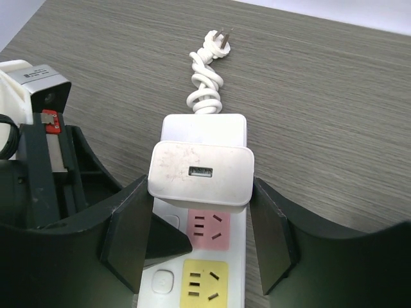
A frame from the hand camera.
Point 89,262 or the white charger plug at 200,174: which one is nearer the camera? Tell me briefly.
Should be point 89,262.
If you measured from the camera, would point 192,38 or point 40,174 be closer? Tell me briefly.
Point 40,174 is nearer.
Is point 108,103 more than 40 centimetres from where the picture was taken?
no
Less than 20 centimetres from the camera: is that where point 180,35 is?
no
